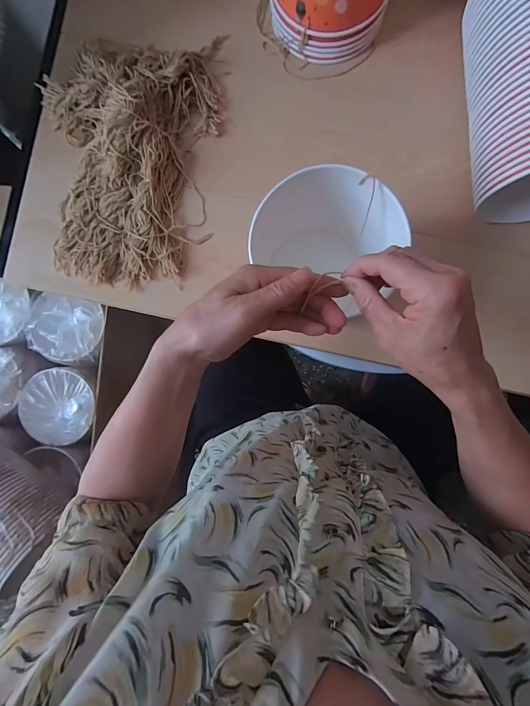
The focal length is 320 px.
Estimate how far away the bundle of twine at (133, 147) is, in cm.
45.3
